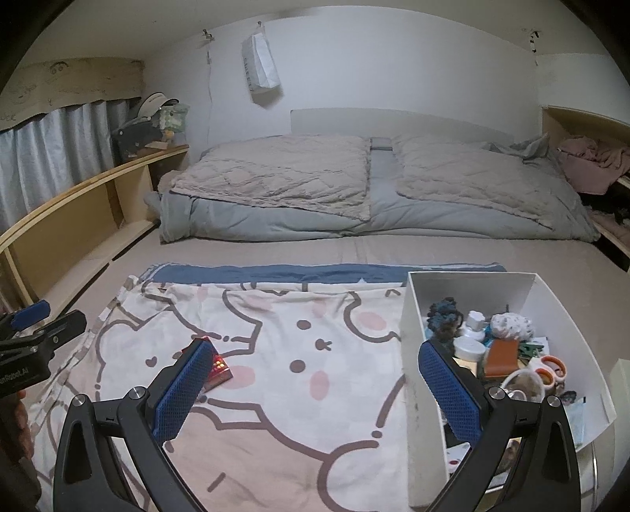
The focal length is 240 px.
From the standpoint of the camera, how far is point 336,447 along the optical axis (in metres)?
0.231

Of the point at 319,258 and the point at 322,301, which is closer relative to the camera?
the point at 322,301

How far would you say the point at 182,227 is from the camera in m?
0.711

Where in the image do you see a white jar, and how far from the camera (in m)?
(469, 349), 0.256 m

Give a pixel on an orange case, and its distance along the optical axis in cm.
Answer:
[501, 357], 22.9 cm

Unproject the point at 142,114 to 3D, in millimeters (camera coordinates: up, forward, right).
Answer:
(716, 719, -796)

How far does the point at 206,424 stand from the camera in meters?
0.255

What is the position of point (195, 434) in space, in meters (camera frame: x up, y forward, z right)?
(-0.217, 0.239, -0.162)

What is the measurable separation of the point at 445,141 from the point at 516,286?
72.3cm

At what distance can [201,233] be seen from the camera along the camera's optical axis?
736 millimetres

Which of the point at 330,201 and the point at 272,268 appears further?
the point at 330,201

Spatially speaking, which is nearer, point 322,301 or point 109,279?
point 322,301

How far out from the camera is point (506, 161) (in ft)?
2.330

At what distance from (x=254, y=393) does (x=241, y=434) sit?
67 millimetres

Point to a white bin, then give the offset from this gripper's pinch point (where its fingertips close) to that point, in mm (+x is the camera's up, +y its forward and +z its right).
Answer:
(410, 355), offset (-73, 157, 120)

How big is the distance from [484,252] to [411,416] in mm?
562

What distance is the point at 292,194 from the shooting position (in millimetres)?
723

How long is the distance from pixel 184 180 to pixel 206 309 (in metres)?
0.517

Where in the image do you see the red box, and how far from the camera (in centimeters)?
(221, 370), 31.4 centimeters

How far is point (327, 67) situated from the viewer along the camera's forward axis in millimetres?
779

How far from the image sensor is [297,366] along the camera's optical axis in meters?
0.340
